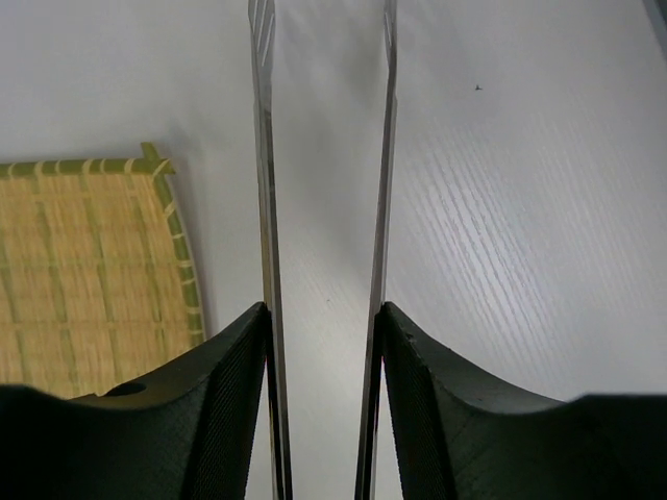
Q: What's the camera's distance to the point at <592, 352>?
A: About 24.1 cm.
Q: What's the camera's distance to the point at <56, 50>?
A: About 24.0 cm.
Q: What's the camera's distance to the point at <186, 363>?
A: About 8.9 cm.
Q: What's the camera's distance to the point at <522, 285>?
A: About 23.8 cm.
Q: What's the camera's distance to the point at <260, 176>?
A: About 24.1 cm.
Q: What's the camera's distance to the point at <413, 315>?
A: About 24.7 cm.
